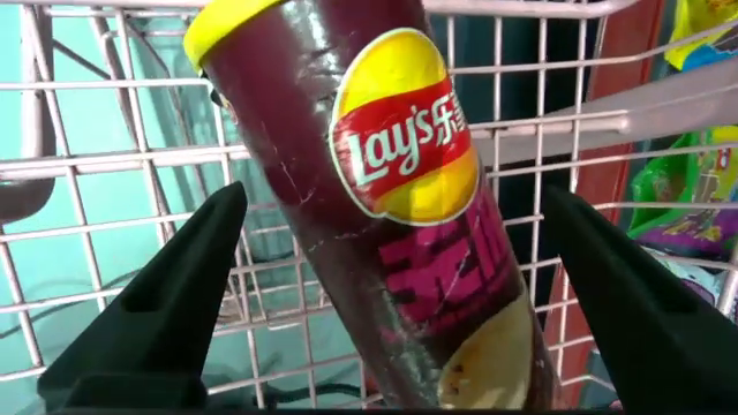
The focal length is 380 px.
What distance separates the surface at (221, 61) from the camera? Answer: 9.6 cm
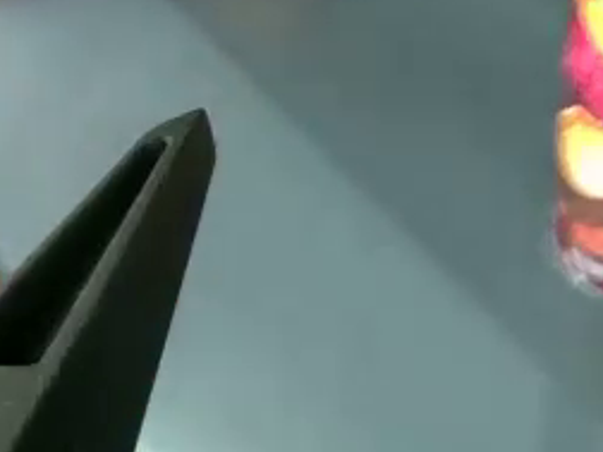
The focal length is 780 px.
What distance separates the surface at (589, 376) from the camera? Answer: 28.7 cm
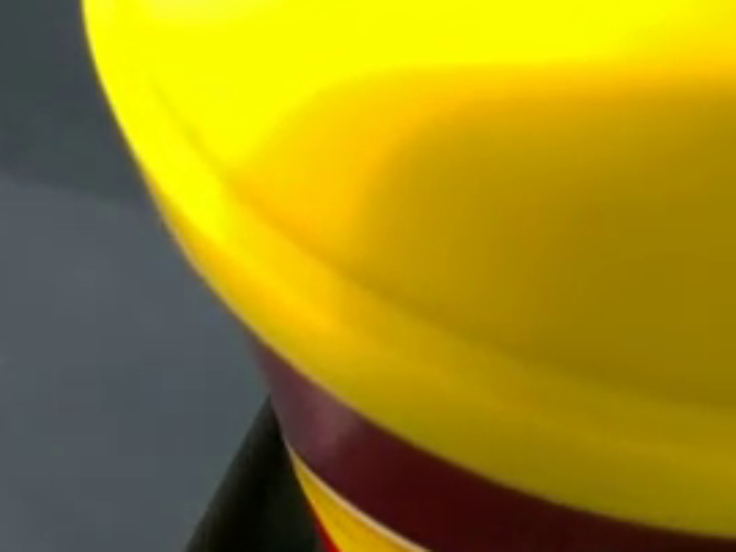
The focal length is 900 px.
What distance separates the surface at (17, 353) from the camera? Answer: 25.8 cm
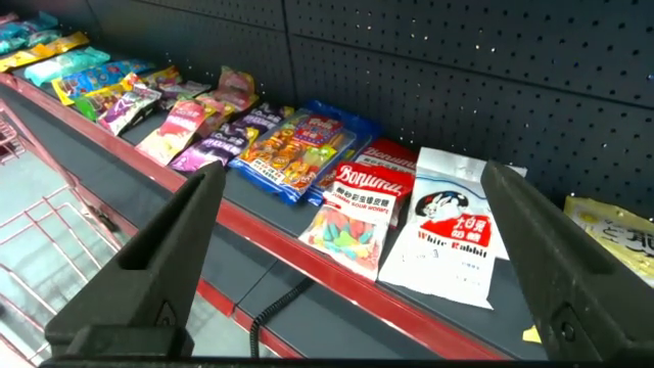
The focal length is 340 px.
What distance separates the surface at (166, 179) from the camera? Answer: 64.6 cm
